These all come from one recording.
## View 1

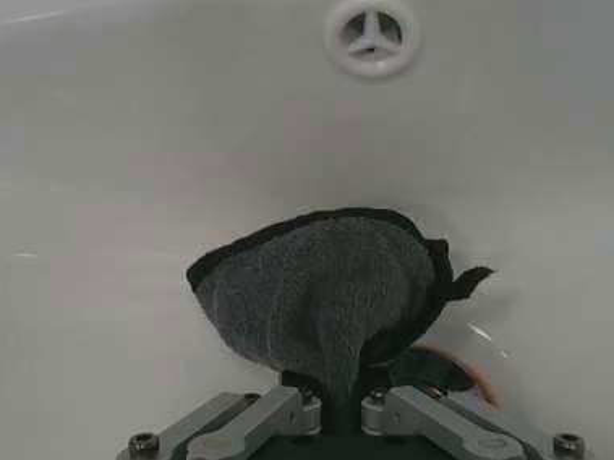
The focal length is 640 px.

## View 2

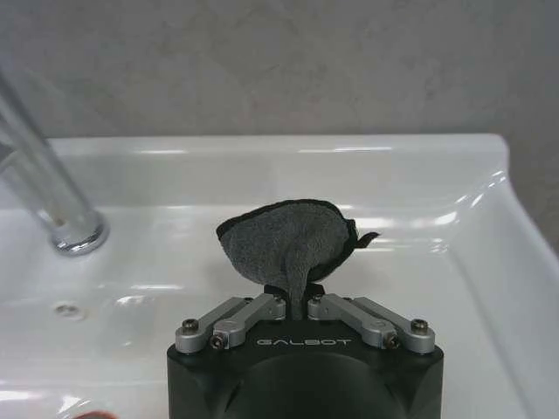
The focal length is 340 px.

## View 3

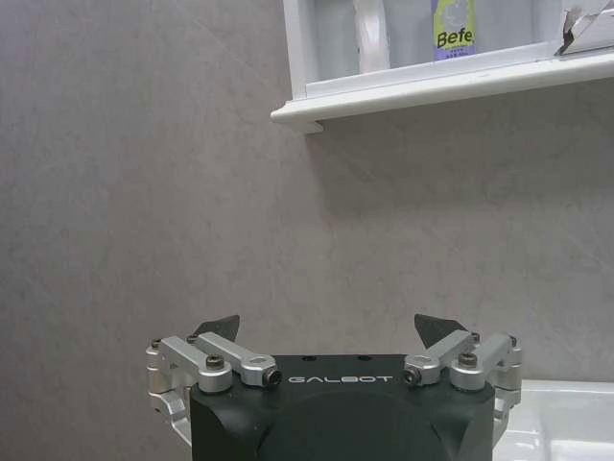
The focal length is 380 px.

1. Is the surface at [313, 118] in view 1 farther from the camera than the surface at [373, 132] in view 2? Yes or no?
no
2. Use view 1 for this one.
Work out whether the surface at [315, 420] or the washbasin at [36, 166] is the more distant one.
the washbasin at [36, 166]
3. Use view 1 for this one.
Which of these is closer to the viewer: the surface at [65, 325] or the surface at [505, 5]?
the surface at [505, 5]
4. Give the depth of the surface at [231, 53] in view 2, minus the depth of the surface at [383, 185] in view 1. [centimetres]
3.6 cm
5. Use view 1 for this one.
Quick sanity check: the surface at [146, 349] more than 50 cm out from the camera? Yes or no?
no
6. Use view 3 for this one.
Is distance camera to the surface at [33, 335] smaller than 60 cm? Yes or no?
no
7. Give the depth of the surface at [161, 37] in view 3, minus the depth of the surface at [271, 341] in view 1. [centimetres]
41.3 cm
